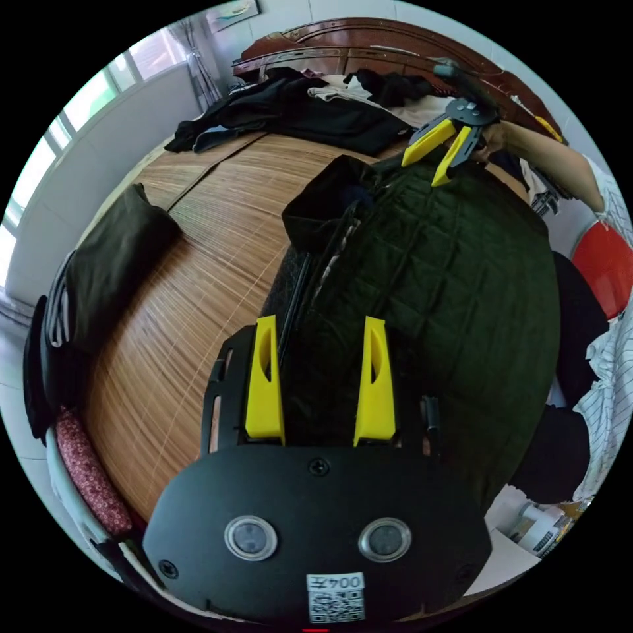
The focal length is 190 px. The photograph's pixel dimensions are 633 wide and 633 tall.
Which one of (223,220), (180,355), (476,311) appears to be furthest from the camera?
(223,220)

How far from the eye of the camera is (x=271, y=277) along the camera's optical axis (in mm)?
257

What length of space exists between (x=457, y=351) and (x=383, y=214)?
0.657ft

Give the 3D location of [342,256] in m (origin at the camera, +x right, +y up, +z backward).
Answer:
(0.029, 0.079, -0.216)

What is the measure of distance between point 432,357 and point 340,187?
292mm

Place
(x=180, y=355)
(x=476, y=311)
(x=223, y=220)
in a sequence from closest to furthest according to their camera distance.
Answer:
1. (x=476, y=311)
2. (x=180, y=355)
3. (x=223, y=220)

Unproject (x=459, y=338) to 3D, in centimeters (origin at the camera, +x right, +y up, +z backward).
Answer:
(16.6, -2.0, -18.2)

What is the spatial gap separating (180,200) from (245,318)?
402 mm

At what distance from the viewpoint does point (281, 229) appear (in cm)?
27.8

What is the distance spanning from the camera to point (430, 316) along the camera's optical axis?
0.191m

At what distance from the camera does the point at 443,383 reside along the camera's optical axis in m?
0.172

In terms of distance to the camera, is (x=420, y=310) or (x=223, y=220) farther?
(x=223, y=220)

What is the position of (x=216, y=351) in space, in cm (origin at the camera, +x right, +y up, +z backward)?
(-14.2, -4.2, -23.4)

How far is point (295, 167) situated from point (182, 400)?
49.0 centimetres

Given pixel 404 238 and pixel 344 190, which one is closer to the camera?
pixel 404 238

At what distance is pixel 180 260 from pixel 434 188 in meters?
0.477

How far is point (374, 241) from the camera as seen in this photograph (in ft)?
0.709

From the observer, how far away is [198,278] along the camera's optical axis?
0.265m

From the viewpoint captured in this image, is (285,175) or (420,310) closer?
(420,310)

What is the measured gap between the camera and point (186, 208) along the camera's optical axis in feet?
1.043

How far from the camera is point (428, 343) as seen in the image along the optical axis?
18.4 centimetres

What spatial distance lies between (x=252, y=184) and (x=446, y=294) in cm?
41.0

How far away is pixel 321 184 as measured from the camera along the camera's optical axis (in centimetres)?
25.9
